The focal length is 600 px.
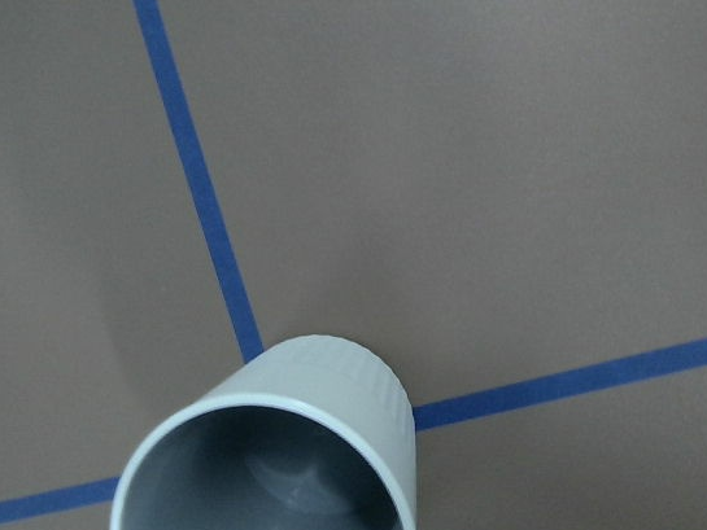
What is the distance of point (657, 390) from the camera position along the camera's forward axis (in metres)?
0.233

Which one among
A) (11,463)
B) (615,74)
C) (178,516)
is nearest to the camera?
(178,516)

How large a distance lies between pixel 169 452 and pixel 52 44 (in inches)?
7.21

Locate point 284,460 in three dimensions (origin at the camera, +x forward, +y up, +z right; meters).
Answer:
(0.240, -0.078, -0.027)

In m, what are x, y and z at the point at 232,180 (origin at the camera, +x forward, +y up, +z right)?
(0.246, 0.035, -0.050)

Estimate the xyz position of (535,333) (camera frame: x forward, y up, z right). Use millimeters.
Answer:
(237, -27, 70)

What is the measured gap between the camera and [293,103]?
0.789 feet

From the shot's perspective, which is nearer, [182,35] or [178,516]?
[178,516]

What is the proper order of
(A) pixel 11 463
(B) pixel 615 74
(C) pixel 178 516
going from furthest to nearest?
1. (A) pixel 11 463
2. (B) pixel 615 74
3. (C) pixel 178 516

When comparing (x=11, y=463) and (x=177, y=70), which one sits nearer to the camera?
(x=177, y=70)

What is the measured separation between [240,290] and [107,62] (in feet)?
0.369

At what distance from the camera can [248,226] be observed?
0.247 meters

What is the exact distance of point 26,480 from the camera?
269 millimetres

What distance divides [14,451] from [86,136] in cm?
14.6

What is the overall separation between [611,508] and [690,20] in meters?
0.187

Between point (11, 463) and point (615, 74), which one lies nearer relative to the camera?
point (615, 74)

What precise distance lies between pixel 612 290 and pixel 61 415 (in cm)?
23.7

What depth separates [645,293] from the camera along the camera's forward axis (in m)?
0.231

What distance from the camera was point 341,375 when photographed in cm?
19.1

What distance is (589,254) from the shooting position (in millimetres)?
232

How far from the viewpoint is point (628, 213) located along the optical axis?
22.9cm

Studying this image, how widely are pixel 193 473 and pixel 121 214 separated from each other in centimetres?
11.5

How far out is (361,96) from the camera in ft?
0.778
